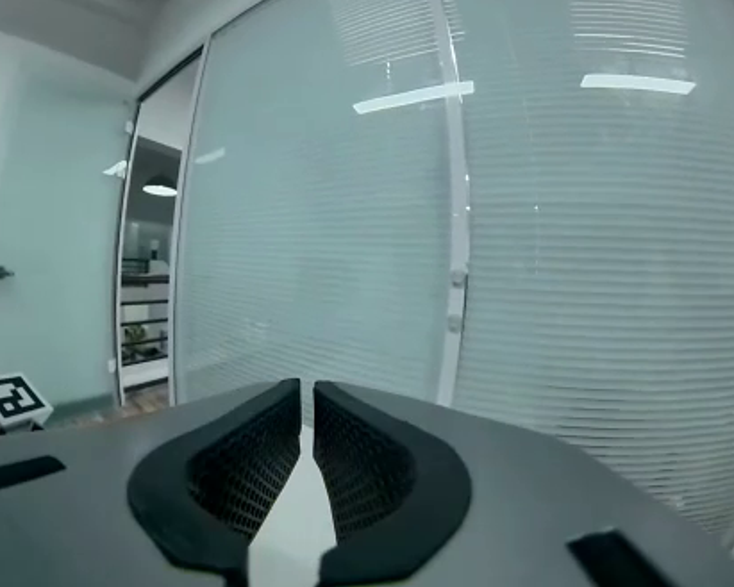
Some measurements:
Is the spot at pixel (x=324, y=339) further back in the scene than the spot at pixel (x=545, y=231)?
1. No
2. Yes
-> 2
Is the distance from the camera to the spot at pixel (x=293, y=70) greater than the distance to the spot at pixel (x=470, y=193)?
1. No
2. Yes
-> 2
So how far away from us is the spot at pixel (x=418, y=384) in this picture?
1. 1104 mm
2. 1772 mm
3. 428 mm
4. 688 mm
-> 4
Say which is more distant from the camera: the spot at pixel (x=358, y=79) or the spot at pixel (x=147, y=63).
1. the spot at pixel (x=147, y=63)
2. the spot at pixel (x=358, y=79)
-> 1
